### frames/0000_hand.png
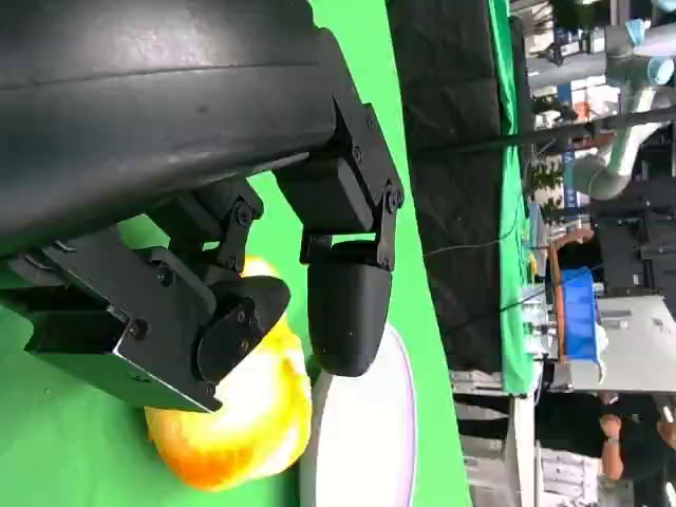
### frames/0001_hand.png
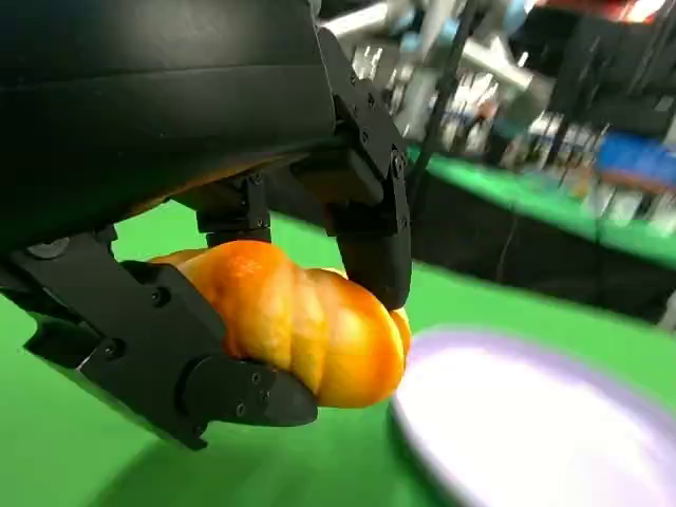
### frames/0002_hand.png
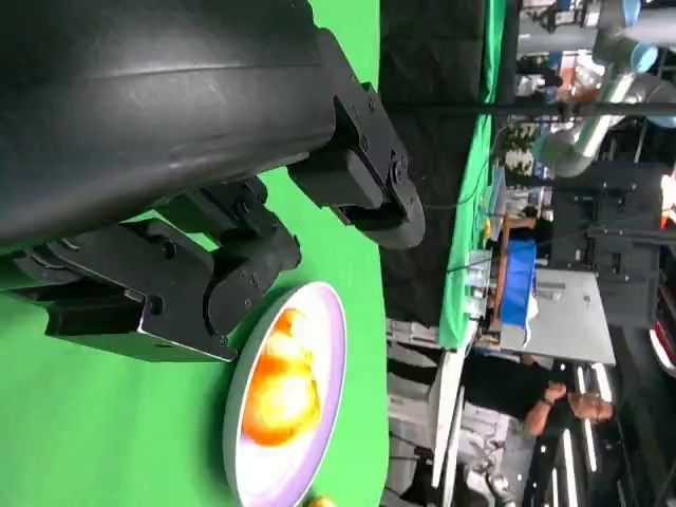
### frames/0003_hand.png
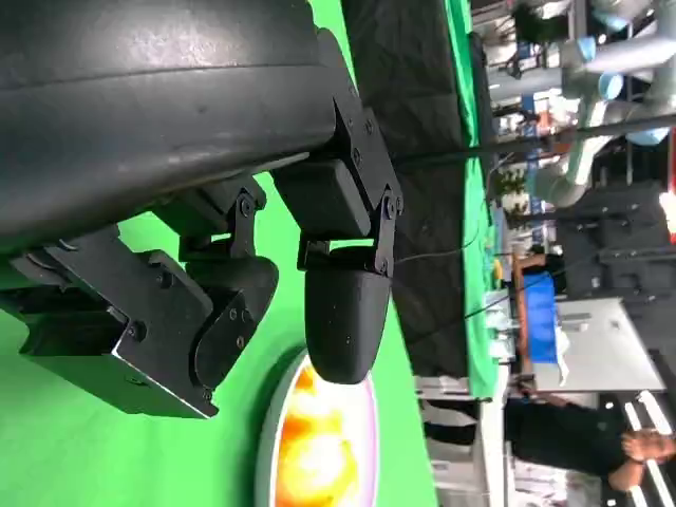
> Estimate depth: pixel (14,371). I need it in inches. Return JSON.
{"estimate_in": 5.9}
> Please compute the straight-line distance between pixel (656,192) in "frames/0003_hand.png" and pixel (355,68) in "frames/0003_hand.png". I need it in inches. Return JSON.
{"estimate_in": 83.7}
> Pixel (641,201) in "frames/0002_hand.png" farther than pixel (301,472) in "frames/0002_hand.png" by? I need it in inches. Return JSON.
{"estimate_in": 72.8}
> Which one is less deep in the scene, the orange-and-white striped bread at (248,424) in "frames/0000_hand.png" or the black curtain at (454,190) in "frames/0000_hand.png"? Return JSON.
{"estimate": "orange-and-white striped bread"}
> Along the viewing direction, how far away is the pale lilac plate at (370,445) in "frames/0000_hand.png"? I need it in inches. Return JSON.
{"estimate_in": 14.2}
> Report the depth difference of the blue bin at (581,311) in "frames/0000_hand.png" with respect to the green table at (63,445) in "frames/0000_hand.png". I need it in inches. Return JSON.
{"estimate_in": 36.8}
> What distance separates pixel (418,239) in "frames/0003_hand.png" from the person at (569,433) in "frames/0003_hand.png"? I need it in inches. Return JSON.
{"estimate_in": 73.7}
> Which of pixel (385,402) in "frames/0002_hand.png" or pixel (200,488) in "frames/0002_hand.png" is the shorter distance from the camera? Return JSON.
{"estimate": "pixel (200,488) in \"frames/0002_hand.png\""}
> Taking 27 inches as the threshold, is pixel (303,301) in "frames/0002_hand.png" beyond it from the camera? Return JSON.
{"estimate": false}
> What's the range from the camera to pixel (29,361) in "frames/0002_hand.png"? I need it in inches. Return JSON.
{"estimate_in": 6.5}
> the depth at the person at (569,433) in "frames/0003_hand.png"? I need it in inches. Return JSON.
{"estimate_in": 87.3}
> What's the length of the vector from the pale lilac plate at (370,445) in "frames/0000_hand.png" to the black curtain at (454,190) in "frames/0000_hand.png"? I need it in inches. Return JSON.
{"estimate_in": 28.3}
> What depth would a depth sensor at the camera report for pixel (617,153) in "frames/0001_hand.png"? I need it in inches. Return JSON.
{"estimate_in": 39.0}
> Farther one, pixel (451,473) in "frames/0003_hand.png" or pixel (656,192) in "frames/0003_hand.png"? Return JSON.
{"estimate": "pixel (656,192) in \"frames/0003_hand.png\""}
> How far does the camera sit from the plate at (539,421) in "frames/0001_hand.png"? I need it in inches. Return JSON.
{"estimate_in": 10.4}
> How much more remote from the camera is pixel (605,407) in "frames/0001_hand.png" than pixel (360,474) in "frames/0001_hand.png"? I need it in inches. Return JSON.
{"estimate_in": 3.4}
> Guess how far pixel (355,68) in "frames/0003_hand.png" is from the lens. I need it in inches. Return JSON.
{"estimate_in": 35.5}
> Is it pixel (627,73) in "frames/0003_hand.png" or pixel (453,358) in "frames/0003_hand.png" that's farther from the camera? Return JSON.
{"estimate": "pixel (627,73) in \"frames/0003_hand.png\""}
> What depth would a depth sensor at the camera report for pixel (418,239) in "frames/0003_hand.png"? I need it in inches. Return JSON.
{"estimate_in": 40.3}
